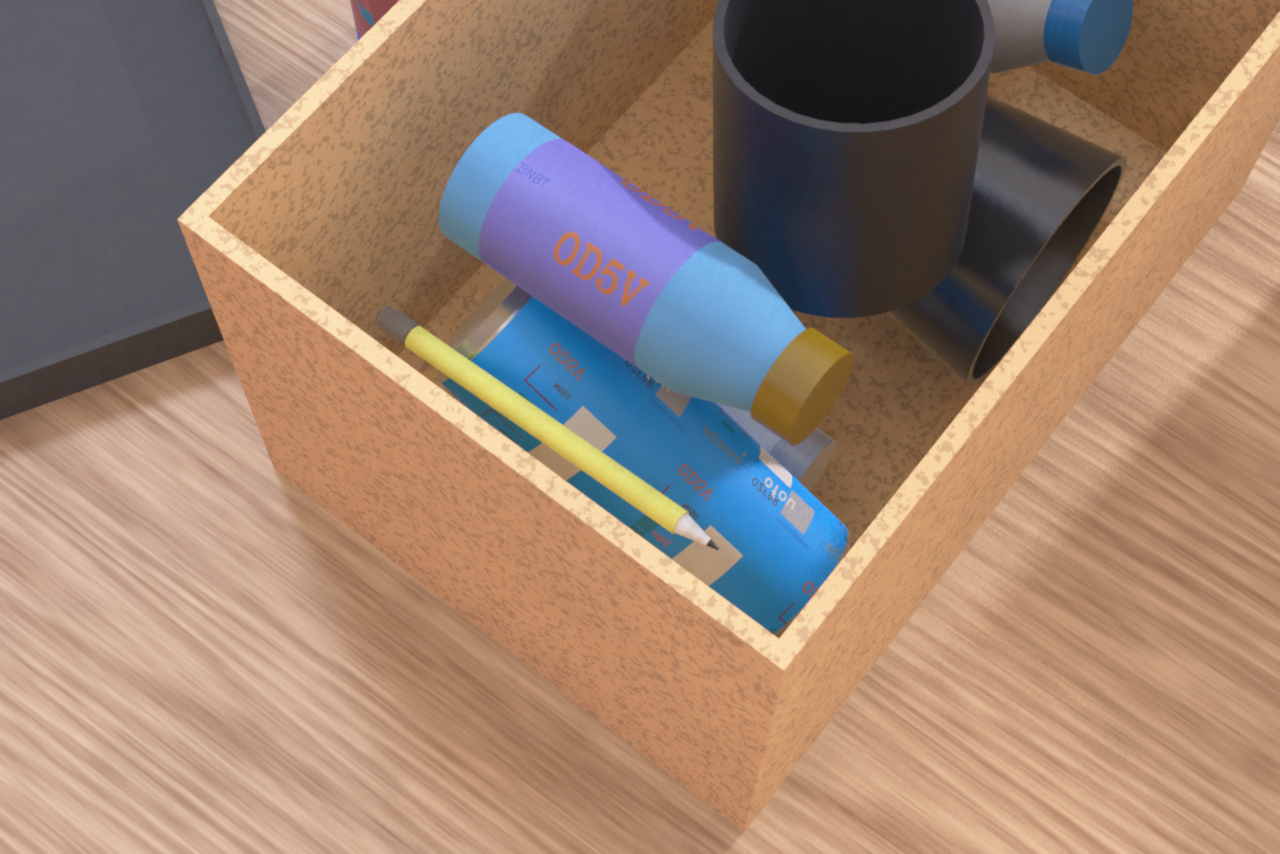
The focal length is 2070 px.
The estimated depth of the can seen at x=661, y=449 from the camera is 0.611 m.
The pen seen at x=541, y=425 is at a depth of 0.588 m.
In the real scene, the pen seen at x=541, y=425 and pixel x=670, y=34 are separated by 0.218 m, point to point.
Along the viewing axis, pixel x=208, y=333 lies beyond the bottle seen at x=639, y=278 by 0.154 m.
